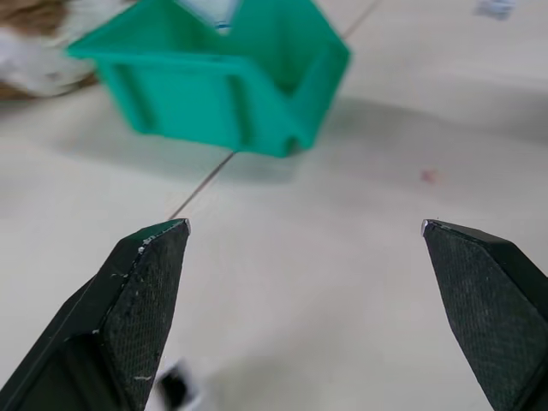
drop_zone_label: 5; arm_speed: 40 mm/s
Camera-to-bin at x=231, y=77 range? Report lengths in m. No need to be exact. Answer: 0.22 meters
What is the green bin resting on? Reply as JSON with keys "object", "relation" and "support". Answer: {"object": "green bin", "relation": "on", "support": "white surface"}
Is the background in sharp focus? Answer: No, the background is blurry.
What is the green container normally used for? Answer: Holding or sorting small items
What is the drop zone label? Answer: The drop zone label is 5.
